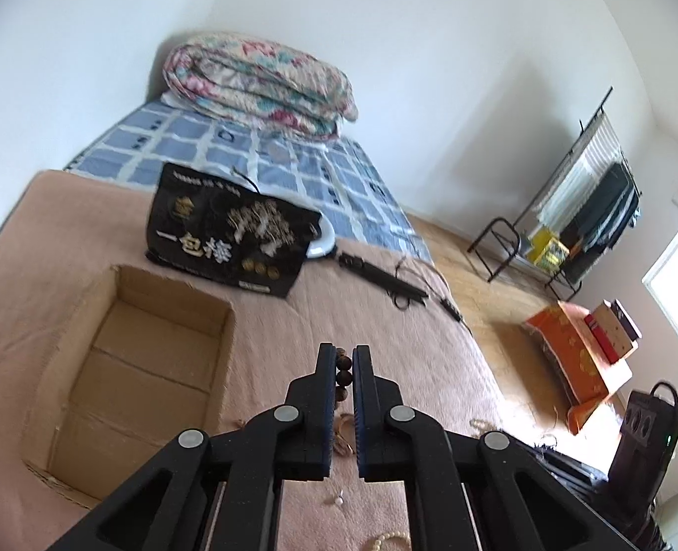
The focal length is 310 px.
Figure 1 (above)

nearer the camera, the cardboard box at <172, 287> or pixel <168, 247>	The cardboard box at <172, 287>
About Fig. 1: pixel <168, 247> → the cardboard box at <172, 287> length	9.2 cm
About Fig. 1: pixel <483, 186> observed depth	199.3 cm
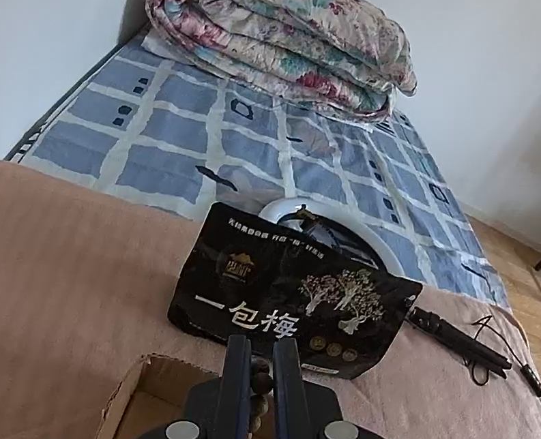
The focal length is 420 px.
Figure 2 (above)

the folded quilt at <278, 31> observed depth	98.8 cm
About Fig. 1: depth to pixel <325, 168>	102.5 cm
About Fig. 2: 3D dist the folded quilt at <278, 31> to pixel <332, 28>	13.5 cm
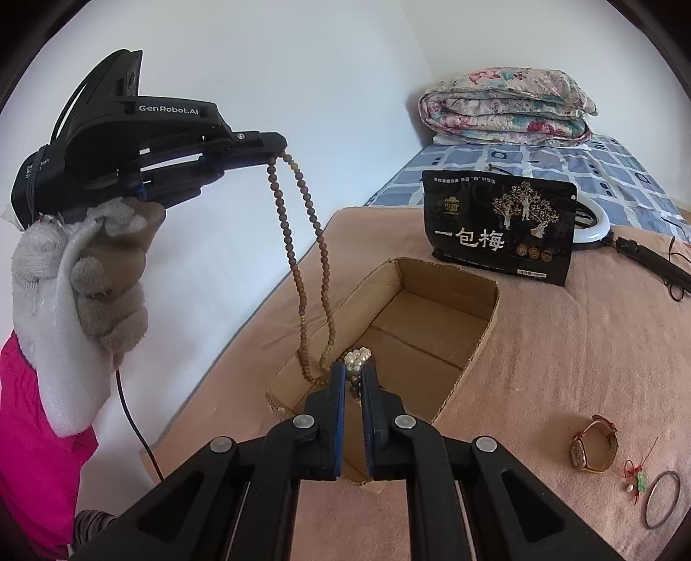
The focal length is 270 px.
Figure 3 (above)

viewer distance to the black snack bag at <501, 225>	32.2 cm
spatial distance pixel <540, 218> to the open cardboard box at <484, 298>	14.3 cm
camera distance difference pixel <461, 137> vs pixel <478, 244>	49.4 cm
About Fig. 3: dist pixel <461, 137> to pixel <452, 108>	12.9 cm
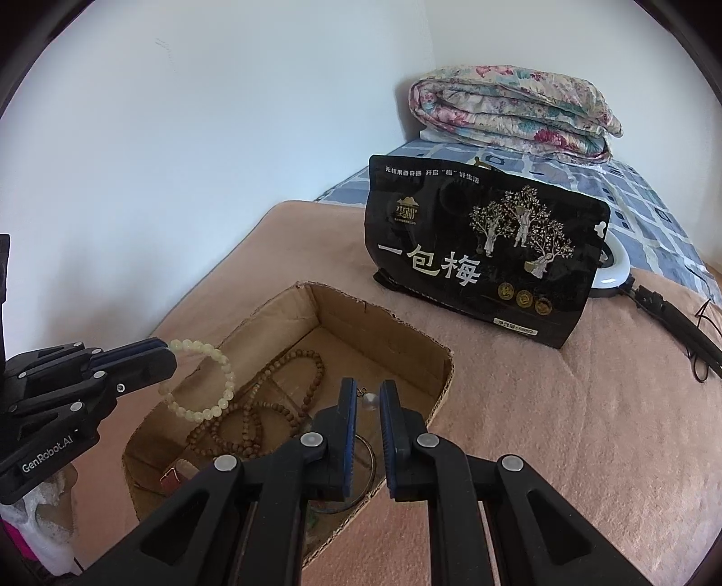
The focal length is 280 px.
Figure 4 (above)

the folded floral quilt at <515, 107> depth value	60.6 cm
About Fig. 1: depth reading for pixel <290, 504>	25.7 cm
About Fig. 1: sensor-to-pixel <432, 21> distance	115.5 cm
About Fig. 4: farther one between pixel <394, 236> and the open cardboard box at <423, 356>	Pixel <394, 236>
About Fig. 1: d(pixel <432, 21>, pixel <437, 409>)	174.9 cm
